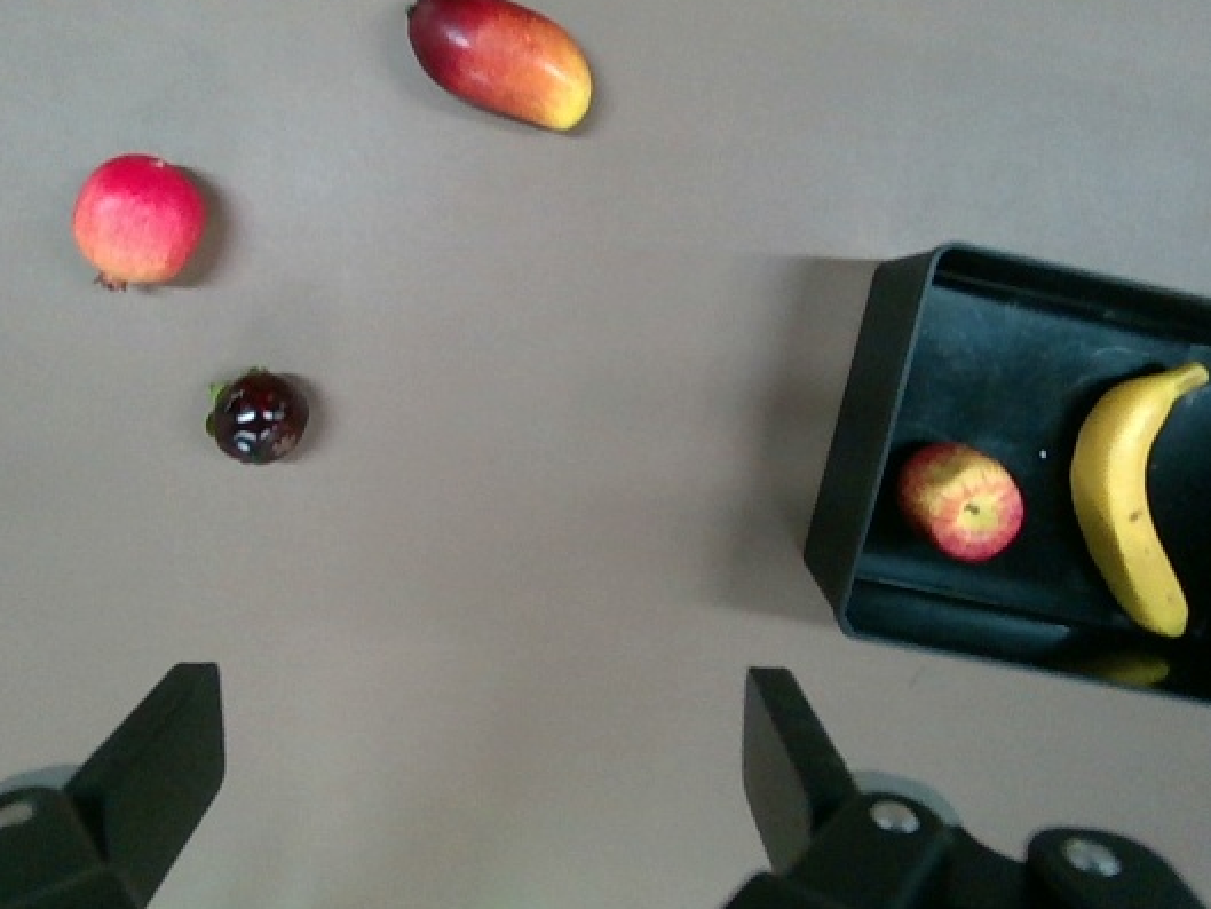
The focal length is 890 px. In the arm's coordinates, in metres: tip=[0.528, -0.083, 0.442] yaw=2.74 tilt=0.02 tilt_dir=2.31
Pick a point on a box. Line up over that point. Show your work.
Box: pixel (857, 484)
Where the gripper would land: (513, 406)
Error right in the picture ≈ 0.212 m
Error up in the picture ≈ -0.044 m
Picture right, in the arm's axes = (cos(yaw), sin(yaw)) = (cos(2.74), sin(2.74)) = (-0.920, 0.391)
Picture up, in the arm's axes = (-sin(yaw), cos(yaw)) = (-0.391, -0.920)
Move = error right × picture right + error up × picture up = 0.212 × (-0.920, 0.391) + (-0.044) × (-0.391, -0.920) = (-0.178, 0.123) m
Goal = tip + move = (0.528, -0.083) + (-0.178, 0.123) = (0.350, 0.040) m
Distance to move = √((-0.178)² + 0.123²) = 0.216 m
Lined up before moving (within 0.02 m)? 0.216 ≥ 0.02, so no
